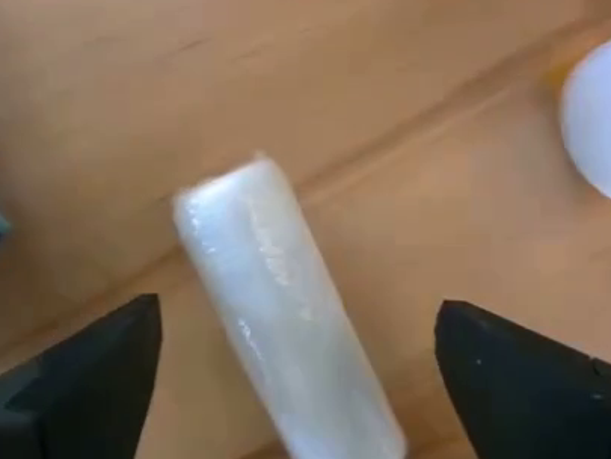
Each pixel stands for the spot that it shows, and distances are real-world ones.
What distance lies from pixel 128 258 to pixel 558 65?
0.128 metres

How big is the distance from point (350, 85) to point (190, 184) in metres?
0.049

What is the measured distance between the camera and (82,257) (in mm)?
119

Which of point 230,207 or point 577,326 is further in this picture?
point 577,326

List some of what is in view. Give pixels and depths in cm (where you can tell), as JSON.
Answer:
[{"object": "worktop", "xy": [430, 151], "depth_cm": 13.6}, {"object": "white roll", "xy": [285, 331]}]

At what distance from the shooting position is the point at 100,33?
0.115m

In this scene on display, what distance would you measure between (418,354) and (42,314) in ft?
0.333

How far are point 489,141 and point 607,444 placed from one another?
0.091 meters

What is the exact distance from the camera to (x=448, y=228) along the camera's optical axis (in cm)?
13.9

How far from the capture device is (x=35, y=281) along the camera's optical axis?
11.7 centimetres

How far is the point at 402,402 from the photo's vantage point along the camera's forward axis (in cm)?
14.1

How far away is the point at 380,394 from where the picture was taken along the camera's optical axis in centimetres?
13.2

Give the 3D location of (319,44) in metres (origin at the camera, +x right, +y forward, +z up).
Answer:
(0.003, 0.127, 0.048)

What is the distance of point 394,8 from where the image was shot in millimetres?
131

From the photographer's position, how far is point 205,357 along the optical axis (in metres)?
0.128

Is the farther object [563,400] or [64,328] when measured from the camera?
[64,328]

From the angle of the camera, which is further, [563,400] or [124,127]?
[124,127]

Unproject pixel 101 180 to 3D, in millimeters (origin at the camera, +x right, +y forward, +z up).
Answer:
(-51, 118, 12)
